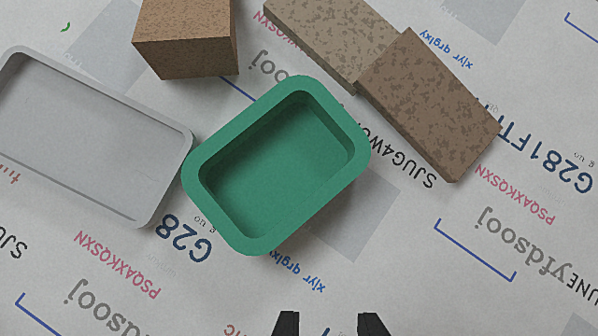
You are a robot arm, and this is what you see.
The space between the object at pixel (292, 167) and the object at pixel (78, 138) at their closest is 0.005 meters.
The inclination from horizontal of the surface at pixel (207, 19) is 30 degrees.
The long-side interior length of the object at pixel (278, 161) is 0.068 meters.
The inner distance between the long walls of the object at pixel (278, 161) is 0.044 meters.
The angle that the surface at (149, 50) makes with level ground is 90 degrees.
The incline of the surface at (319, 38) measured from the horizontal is 0 degrees.
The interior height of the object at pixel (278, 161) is 0.018 meters.
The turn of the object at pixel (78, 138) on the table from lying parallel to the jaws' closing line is 25 degrees.
